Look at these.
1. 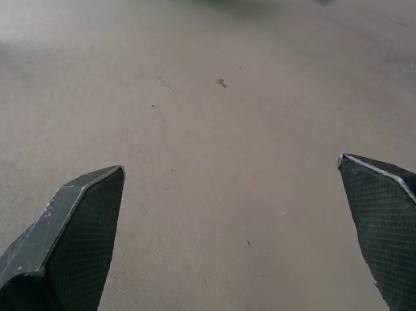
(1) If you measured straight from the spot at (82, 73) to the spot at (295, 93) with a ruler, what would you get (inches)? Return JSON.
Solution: {"estimate_in": 5.4}
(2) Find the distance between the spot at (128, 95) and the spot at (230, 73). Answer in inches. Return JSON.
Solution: {"estimate_in": 2.8}
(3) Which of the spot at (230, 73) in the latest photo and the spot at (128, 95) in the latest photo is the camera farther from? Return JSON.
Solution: {"estimate": "spot at (230, 73) in the latest photo"}
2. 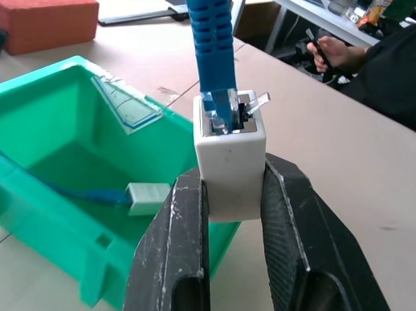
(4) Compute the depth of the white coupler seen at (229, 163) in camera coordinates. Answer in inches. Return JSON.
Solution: {"estimate_in": 3.3}
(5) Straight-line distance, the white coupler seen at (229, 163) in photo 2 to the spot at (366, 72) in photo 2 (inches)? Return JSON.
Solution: {"estimate_in": 38.5}
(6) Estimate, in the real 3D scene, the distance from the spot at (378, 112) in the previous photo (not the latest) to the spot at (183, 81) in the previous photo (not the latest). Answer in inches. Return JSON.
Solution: {"estimate_in": 5.6}
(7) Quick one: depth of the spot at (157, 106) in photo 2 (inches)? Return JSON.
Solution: {"estimate_in": 9.6}
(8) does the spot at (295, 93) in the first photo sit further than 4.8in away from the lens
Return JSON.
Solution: {"estimate": true}
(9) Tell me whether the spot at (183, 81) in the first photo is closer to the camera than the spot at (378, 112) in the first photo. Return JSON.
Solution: {"estimate": true}
